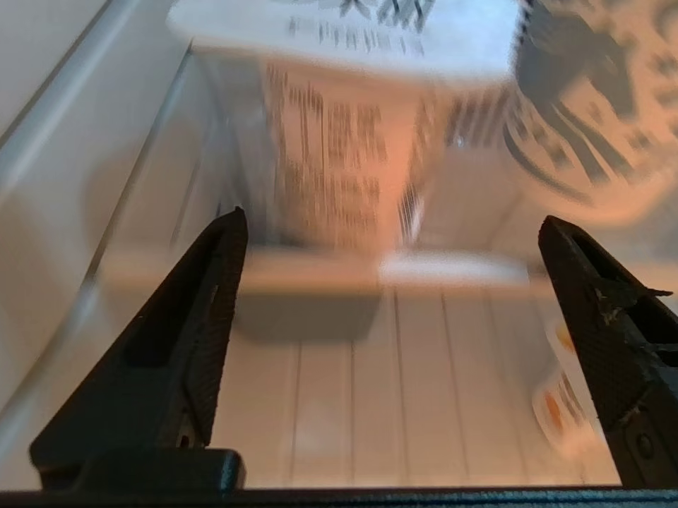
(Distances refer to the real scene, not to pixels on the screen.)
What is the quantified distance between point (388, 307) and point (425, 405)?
0.198ft

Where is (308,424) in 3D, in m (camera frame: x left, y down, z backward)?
(0.015, 0.088, -0.237)

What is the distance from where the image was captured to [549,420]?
23.0 cm

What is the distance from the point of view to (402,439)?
23.2cm

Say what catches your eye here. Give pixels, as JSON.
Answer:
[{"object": "printed carton", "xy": [335, 142]}]

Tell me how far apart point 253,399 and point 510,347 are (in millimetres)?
146

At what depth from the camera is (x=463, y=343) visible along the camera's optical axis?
260 millimetres

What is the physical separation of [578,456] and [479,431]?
0.05 m

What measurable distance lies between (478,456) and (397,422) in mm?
43

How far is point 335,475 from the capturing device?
0.22 m

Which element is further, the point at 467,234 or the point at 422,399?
the point at 467,234

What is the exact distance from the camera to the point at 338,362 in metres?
0.26

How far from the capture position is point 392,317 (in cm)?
27.0

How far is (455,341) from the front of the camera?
0.26 meters

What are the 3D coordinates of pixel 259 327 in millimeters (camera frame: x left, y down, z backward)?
(45, 42, -265)

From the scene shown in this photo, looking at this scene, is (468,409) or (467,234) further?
(467,234)

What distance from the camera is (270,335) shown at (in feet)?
0.86
